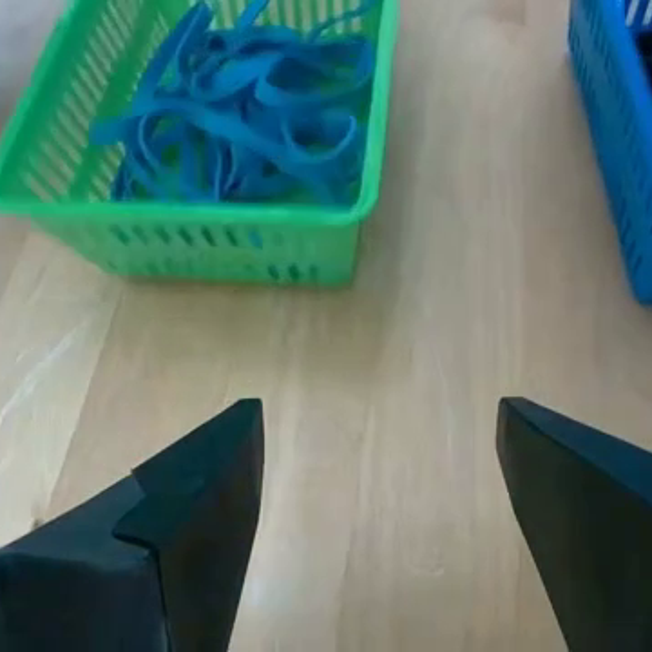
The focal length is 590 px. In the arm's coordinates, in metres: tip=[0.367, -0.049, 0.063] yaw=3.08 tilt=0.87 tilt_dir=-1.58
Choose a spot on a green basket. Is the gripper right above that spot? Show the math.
Green basket: pixel (261, 243)
Where the gripper would land: (376, 515)
Offset right in the picture ~ -0.029 m
Offset up in the picture ~ 0.065 m
Picture right, in the arm's axes = (cos(yaw), sin(yaw)) = (cos(3.08), sin(3.08)) = (-0.998, 0.062)
Picture up, in the arm's axes = (-sin(yaw), cos(yaw)) = (-0.062, -0.998)
Move = offset right * picture right + offset up * picture up = -0.029 * (-0.998, 0.062) + 0.065 * (-0.062, -0.998) = (0.025, -0.067) m
Target = tip + move = (0.367, -0.049) + (0.025, -0.067) = (0.392, -0.116) m
Length of the move = sqrt(0.025**2 + (-0.067)**2) = 0.072 m
Lined up (within 0.02 m)? 0.072 >= 0.02, so no
